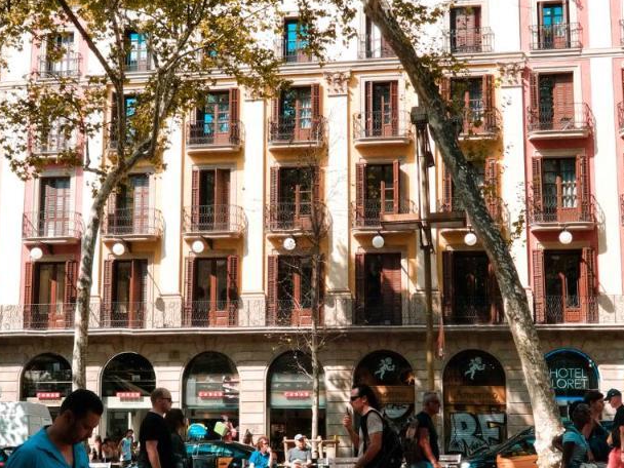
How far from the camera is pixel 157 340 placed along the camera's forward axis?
3145cm

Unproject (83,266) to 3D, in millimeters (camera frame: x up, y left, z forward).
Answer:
(-707, 4920, 19202)

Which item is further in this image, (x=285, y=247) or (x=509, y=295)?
(x=285, y=247)

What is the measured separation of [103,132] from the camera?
2744 centimetres

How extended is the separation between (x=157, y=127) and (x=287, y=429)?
584 inches

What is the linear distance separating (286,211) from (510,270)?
16.5m

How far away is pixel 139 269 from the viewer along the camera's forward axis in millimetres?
32652

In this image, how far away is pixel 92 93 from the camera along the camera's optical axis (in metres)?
24.7

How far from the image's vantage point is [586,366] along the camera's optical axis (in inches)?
1140

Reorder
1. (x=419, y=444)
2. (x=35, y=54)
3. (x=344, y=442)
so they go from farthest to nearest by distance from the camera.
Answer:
(x=35, y=54), (x=344, y=442), (x=419, y=444)

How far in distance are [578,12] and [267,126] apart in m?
12.0

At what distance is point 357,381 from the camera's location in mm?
29878

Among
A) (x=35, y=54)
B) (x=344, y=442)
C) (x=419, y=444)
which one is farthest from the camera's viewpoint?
(x=35, y=54)

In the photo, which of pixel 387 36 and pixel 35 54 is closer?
pixel 387 36

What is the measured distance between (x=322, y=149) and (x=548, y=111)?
8.18 metres

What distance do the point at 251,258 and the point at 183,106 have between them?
10.4 meters

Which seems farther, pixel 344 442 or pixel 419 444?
pixel 344 442

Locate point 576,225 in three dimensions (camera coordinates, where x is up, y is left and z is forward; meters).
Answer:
(0.29, -8.98, 30.01)

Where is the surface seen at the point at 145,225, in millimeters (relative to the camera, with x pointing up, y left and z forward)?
(303, 6115, 32720)

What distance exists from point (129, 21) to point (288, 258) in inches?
538

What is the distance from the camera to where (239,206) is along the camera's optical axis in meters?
32.4

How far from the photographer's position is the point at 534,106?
104ft

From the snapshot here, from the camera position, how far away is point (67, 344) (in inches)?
1259
